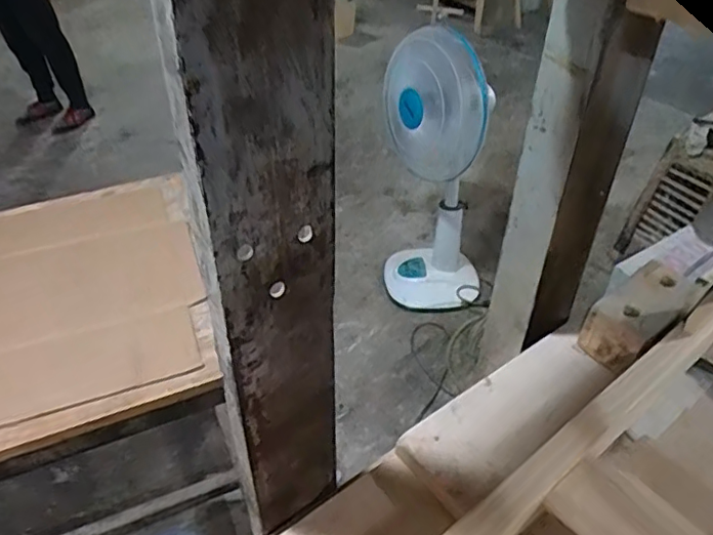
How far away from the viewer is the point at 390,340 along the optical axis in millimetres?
1984

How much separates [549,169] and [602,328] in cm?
21.1

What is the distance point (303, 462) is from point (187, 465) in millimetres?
1131

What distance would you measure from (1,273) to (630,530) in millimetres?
1128

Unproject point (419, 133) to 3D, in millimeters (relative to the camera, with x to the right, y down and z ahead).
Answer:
(180, -382, 1678)

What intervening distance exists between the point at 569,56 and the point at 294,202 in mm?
334

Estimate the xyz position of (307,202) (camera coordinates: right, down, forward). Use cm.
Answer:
(-3.5, -4.6, 41.7)

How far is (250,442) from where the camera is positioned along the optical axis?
0.533 meters

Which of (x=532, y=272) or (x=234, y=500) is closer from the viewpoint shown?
(x=532, y=272)

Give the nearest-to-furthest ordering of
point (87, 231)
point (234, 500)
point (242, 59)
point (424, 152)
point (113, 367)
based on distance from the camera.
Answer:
point (242, 59) → point (113, 367) → point (87, 231) → point (234, 500) → point (424, 152)

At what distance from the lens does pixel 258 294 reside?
1.429ft

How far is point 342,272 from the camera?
2262 mm

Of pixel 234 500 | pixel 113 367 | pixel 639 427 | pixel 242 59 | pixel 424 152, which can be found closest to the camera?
pixel 242 59

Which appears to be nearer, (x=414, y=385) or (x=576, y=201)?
(x=576, y=201)

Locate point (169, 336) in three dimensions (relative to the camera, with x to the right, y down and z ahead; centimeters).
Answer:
(-29.7, 11.0, 93.4)

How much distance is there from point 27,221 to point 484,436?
3.103ft

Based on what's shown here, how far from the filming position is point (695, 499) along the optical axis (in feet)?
1.954

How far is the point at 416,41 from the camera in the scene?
1.569 m

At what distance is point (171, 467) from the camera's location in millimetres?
1610

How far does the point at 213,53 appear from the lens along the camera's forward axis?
0.316 m

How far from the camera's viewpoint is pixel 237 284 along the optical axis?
41.7 centimetres

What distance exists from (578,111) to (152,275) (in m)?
0.673

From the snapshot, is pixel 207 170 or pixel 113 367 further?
pixel 113 367
